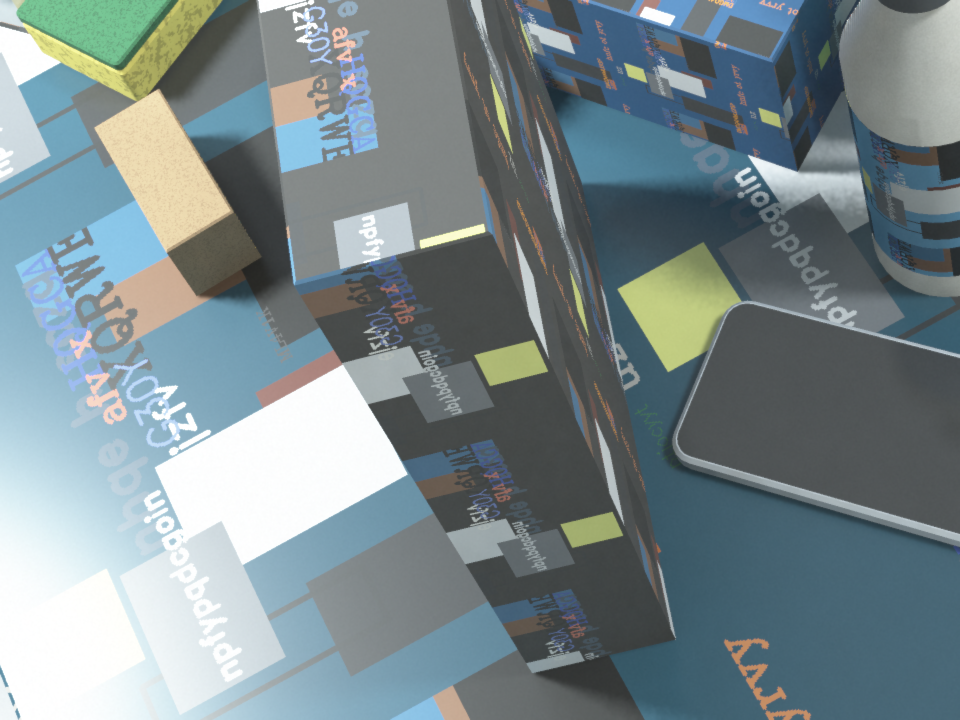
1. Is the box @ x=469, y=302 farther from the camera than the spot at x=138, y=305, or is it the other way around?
The spot at x=138, y=305.
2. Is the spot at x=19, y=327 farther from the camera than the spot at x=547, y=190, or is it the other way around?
The spot at x=19, y=327.
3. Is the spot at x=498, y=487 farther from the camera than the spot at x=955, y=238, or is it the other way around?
The spot at x=955, y=238.
